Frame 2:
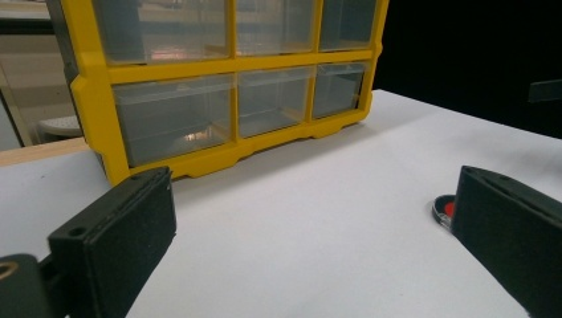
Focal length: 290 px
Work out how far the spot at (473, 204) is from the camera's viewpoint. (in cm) about 8.2cm
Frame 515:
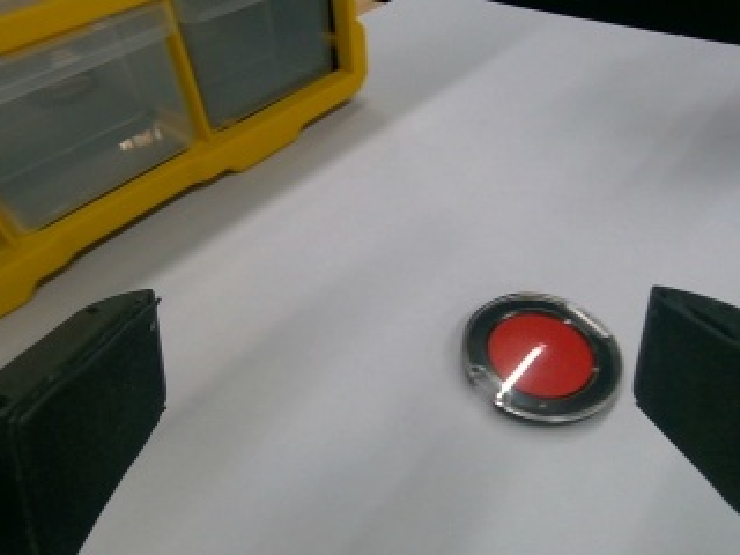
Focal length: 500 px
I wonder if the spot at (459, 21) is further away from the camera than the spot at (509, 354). yes
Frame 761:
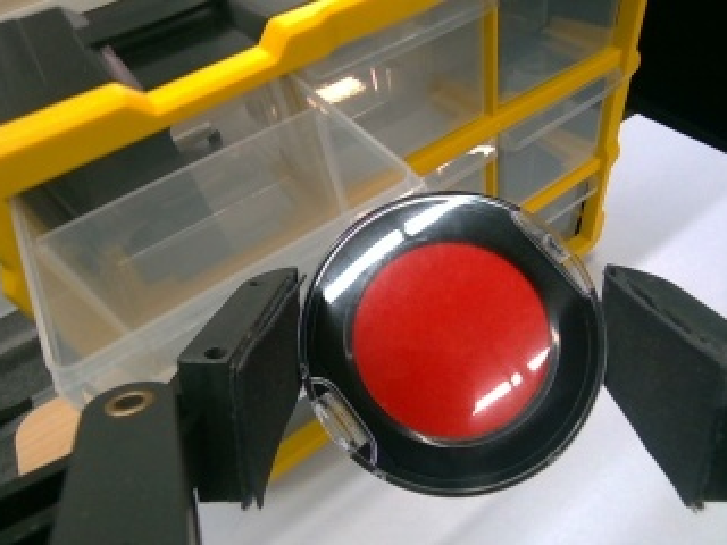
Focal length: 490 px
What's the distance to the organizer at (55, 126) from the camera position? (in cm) about 17.9cm
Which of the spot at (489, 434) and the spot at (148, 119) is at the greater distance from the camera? the spot at (148, 119)
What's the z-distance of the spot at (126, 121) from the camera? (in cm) about 18.8cm
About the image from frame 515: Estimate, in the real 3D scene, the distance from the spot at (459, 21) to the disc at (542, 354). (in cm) about 38.7cm
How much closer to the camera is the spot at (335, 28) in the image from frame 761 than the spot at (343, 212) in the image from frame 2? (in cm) 6.3cm
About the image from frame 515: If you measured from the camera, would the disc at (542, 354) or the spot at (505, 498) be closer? the spot at (505, 498)
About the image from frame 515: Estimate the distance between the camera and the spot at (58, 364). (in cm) about 6.3cm
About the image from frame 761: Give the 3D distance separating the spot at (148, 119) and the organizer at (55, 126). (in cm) about 3.0cm
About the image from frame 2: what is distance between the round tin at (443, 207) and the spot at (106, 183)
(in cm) about 34.1cm
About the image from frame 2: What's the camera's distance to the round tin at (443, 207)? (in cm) about 28.0cm
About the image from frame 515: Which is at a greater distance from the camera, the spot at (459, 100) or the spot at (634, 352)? the spot at (459, 100)
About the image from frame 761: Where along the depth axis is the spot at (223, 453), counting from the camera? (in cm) about 7.0cm
